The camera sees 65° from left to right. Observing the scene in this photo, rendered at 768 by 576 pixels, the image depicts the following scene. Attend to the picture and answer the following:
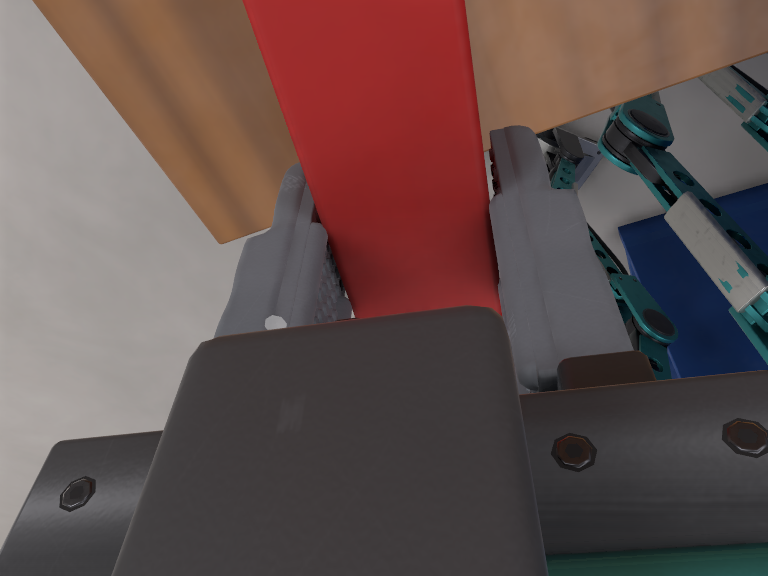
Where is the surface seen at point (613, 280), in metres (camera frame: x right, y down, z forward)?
(0.380, -0.012, 1.004)

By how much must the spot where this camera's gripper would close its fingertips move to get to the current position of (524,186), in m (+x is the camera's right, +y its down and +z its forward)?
(0.021, 0.004, -0.034)

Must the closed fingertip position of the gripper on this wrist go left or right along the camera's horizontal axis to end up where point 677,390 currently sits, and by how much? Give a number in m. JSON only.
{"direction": "right", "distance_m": 0.026}

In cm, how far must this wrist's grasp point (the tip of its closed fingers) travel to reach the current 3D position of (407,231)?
3.0

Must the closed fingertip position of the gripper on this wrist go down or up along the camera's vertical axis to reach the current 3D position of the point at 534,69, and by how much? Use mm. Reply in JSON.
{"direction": "up", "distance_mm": 71}

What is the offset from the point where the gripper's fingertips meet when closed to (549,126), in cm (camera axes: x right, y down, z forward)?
(6.9, -5.1, 12.7)

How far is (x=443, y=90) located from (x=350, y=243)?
4.0 centimetres

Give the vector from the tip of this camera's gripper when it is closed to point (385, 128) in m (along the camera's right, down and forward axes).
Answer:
(-0.008, -0.005, -0.043)

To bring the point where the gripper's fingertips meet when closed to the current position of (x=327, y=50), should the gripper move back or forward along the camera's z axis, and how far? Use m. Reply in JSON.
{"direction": "back", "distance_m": 0.052}

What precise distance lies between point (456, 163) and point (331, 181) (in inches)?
0.99

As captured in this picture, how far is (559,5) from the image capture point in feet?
0.812

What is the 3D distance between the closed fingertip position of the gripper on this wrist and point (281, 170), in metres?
0.163

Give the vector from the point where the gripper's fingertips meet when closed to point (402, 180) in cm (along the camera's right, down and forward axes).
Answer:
(-0.4, 0.3, -3.6)

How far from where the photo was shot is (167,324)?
1653 millimetres

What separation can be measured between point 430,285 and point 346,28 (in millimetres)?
60

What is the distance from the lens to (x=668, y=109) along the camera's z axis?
3.910ft

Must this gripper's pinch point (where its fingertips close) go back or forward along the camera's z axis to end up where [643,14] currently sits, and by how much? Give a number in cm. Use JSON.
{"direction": "forward", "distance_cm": 9.3}

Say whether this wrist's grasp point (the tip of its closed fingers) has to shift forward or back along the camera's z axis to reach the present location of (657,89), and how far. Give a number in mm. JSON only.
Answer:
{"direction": "forward", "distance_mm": 113}

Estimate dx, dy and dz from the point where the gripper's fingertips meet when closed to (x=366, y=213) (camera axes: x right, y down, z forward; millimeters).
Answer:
(-12, 9, -30)

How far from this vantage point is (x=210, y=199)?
12.50 inches
